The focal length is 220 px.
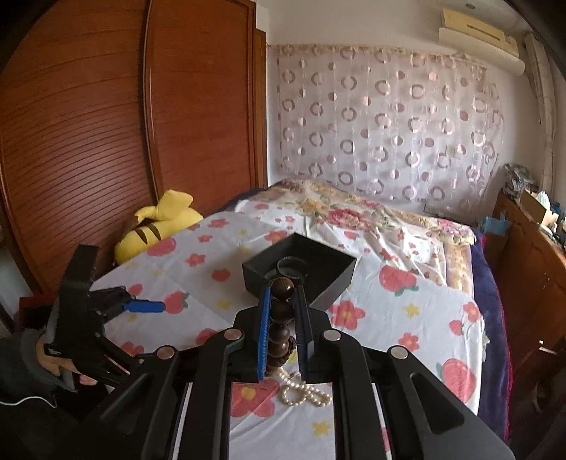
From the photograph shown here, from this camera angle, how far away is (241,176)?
133.5 cm

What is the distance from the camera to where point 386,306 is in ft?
1.016

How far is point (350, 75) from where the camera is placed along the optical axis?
1501 mm

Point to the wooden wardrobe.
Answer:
(105, 124)

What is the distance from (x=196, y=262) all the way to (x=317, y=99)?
6.603ft

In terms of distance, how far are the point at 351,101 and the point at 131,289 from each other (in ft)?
6.845

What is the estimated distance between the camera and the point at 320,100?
1.766m

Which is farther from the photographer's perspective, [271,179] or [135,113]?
[271,179]

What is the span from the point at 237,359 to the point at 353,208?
1.285m

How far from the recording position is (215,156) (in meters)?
1.100

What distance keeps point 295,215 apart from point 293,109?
4.728 feet

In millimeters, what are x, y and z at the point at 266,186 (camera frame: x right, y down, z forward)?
(-175, -603, 2475)

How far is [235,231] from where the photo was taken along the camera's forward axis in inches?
20.09

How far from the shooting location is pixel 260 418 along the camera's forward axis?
17.6 centimetres

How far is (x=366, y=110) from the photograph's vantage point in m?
1.612

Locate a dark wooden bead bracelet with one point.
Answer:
(281, 329)

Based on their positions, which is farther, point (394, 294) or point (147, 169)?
point (147, 169)

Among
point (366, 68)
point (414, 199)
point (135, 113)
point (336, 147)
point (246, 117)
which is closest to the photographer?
point (135, 113)

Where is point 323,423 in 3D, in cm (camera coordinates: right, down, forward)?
(4.5, 19.8, 16.9)
